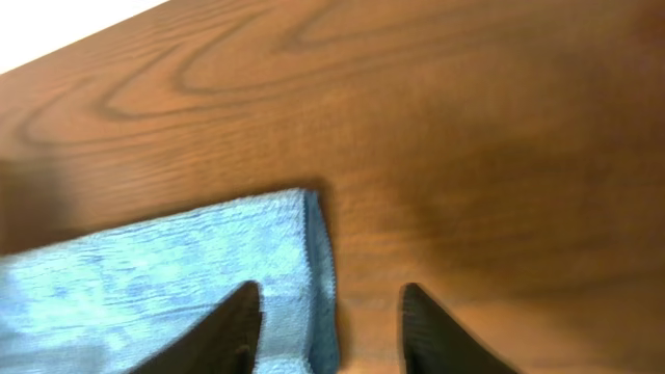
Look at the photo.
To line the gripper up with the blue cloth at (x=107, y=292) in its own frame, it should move 5.7 inches to the left and 3.2 inches down.
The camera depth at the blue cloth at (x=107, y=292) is 8.5 inches.
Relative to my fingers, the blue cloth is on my left.
